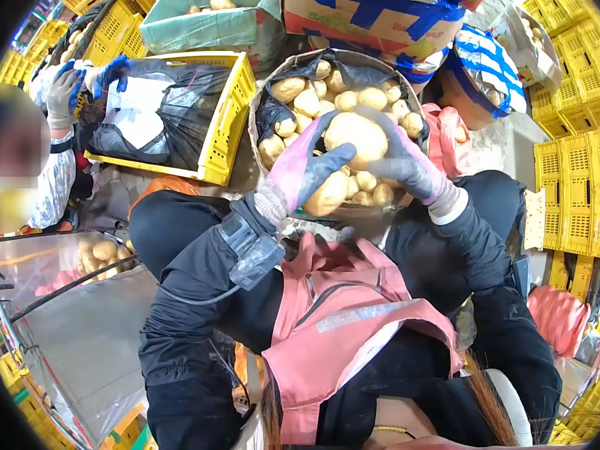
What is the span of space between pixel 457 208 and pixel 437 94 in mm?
727

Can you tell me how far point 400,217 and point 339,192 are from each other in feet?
1.358

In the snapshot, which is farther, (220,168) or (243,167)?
(243,167)

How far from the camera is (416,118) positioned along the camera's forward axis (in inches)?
19.39

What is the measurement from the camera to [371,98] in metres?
0.516

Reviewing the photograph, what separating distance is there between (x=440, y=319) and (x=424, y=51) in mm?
614

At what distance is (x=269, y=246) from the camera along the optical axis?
0.828ft

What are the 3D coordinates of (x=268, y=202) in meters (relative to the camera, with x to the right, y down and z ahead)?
(-0.039, -0.027, 0.280)

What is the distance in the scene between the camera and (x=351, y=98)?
56.2 centimetres

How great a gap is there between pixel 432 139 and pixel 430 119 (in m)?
0.077

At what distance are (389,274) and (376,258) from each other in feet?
0.243

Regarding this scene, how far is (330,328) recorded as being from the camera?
29.0cm

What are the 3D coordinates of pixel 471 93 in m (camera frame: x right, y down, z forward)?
(0.578, -0.455, 0.528)

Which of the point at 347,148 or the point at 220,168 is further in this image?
the point at 220,168

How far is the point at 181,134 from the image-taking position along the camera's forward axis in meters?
0.509

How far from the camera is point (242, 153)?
2.587 ft

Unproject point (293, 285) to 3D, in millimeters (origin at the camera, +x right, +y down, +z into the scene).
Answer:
(-14, 122, 451)

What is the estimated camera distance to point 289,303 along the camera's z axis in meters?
0.419

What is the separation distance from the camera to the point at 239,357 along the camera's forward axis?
50.9cm

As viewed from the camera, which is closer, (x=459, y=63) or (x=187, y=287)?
(x=187, y=287)

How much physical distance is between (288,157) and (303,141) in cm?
3.1
